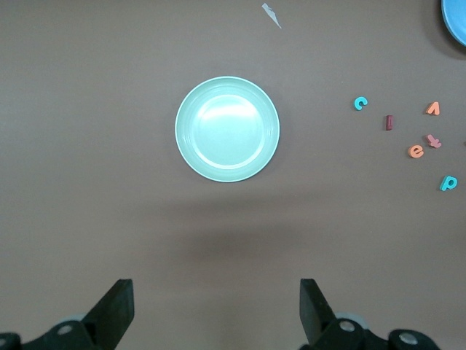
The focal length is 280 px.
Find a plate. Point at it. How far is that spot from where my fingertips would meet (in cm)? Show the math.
Where the fingertips would meet: pixel (217, 285), depth ≈ 16.4 cm
Plate: pixel (227, 125), depth ≈ 55.0 cm
Forward = object depth - fingertip depth = 55.0 - 16.4 = 38.6 cm
Right of the fingertips ≈ -0.5 cm
Down from the fingertips ≈ -16.4 cm
Distance = √(forward² + right² + down²) = √(38.6² + (-0.5)² + (-16.4)²) = 41.9 cm
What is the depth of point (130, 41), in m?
0.53
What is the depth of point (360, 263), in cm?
59.8
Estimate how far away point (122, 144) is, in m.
0.56
